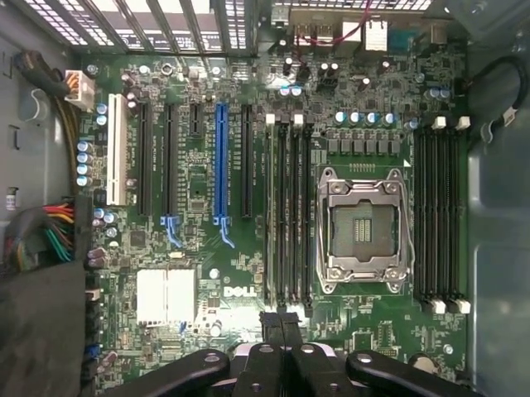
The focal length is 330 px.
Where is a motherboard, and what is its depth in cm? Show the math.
Location: (277, 182)
Edges: (93, 222), (466, 210)
Size in pixels = √((466 − 93)² + (222 − 210)²) = 373 px
Actual size ≈ 30.2 cm
Depth = focal length × actual size ÷ size in pixels = 330 × 30.2 ÷ 373 = 26.7 cm
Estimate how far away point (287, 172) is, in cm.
26.6
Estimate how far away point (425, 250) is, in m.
0.270
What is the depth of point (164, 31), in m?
0.232
